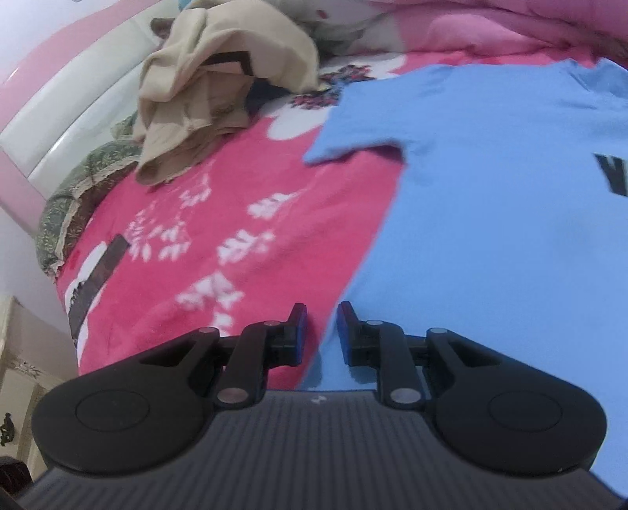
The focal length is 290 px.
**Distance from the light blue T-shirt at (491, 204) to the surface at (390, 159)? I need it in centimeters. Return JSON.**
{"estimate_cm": 9.3}

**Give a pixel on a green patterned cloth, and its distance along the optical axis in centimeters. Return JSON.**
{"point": [79, 196], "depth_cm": 48.4}

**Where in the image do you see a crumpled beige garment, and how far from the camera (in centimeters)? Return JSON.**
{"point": [220, 79], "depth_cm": 36.4}

